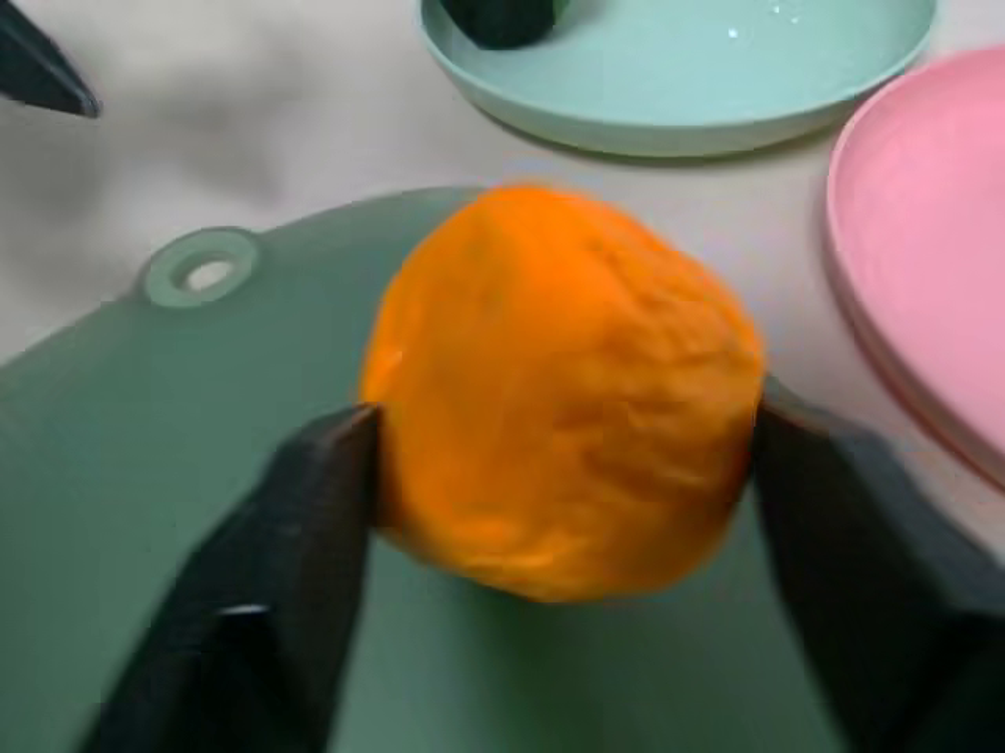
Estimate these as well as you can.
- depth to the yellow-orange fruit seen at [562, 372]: 7cm
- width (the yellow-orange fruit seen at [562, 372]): 6cm
